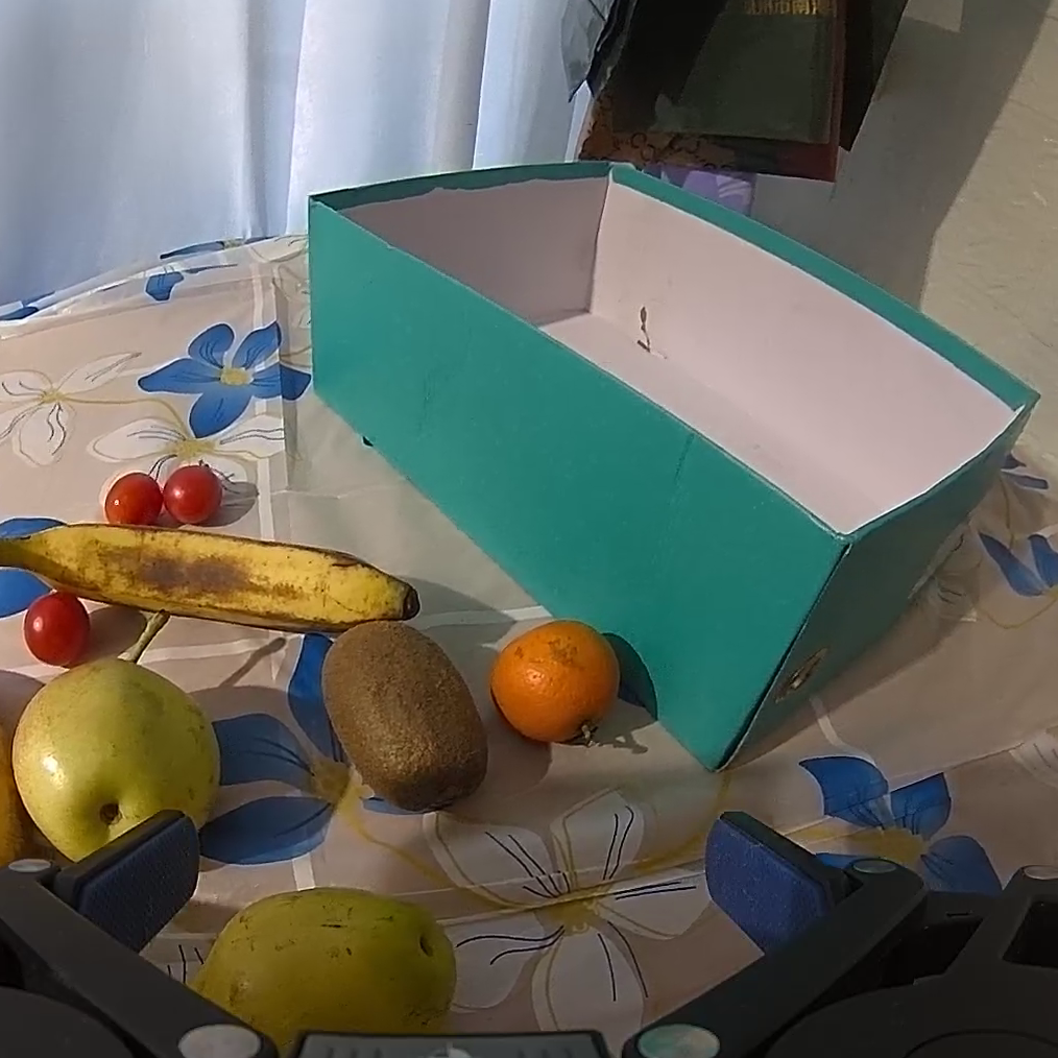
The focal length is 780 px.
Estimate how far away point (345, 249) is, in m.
0.309
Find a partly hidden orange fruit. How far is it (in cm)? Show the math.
Pixel: (553, 675)
Opposite edges: (489, 681), (619, 681)
Size in the image = 619 - 489 = 130 px
Physical size ≈ 4.2 cm
Distance from the camera = focal length · physical size / size in the image = 780 · 4.2 / 130 = 25.2 cm
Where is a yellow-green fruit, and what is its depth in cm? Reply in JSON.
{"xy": [113, 746], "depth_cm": 19.3}
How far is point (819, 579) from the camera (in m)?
0.189
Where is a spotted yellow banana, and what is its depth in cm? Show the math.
Pixel: (182, 572)
Opposite edges: (172, 615), (184, 528)
Size in the image = √((184 - 172)² + (615 - 528)²) = 88 px
Physical size ≈ 3.2 cm
Distance from the camera = focal length · physical size / size in the image = 780 · 3.2 / 88 = 28.4 cm
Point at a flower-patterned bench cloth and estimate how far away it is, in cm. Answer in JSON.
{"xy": [1040, 713], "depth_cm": 28.5}
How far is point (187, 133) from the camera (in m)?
0.476
